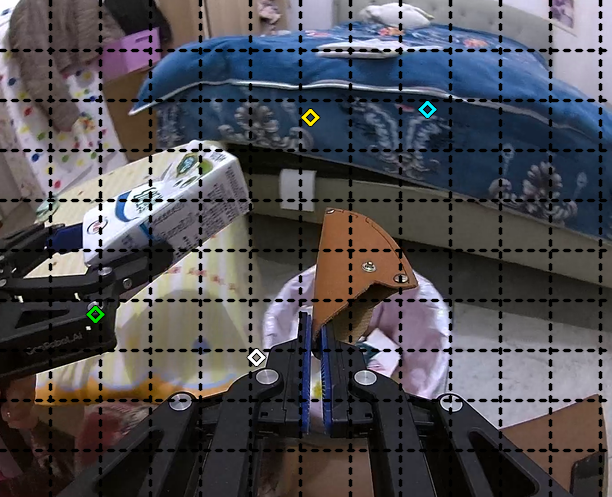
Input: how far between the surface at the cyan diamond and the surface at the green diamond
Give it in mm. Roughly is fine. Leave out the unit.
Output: 499
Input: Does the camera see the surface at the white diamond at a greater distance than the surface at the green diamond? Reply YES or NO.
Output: YES
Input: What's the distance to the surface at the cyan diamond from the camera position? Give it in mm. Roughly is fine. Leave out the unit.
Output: 396
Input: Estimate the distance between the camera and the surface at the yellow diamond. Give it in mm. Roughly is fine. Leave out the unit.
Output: 486
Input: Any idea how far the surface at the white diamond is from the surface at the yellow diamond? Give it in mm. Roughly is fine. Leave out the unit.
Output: 422
